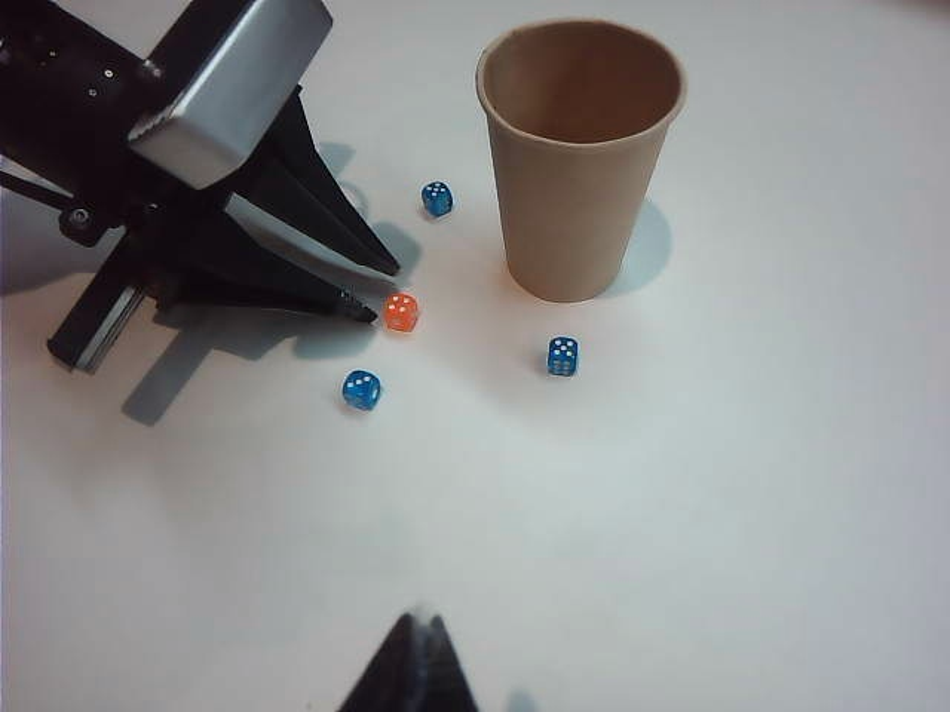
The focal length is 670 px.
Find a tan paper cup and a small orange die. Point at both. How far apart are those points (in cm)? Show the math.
Tan paper cup: at (582, 97), depth ≈ 27.7 cm
Small orange die: at (401, 312), depth ≈ 28.7 cm
Offset in the image plane ≈ 11.6 cm
Depth offset = 28.7 − 27.7 = 1.0 cm
Distance = √(offset in the image plane² + depth offset²) = √(11.6² + 1.0²) = 11.6 cm
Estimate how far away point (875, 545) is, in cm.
23.3
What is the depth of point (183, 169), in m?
0.19
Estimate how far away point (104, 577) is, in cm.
23.9
